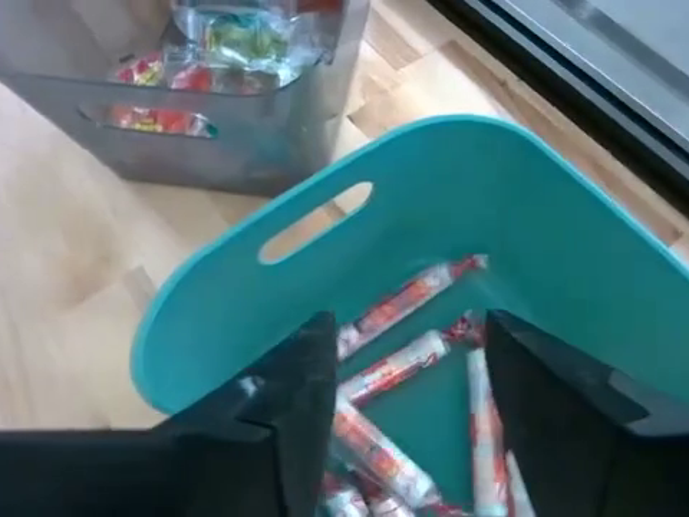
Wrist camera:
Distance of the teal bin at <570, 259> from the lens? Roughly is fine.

The camera is separated from the teal bin at <570, 259> by 16 cm.

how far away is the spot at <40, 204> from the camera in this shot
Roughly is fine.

From where the picture was taken, the spot at <40, 204> is about 26 cm away.

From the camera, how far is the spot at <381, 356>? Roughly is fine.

The estimated depth of the spot at <381, 356> from the camera is 20 cm.

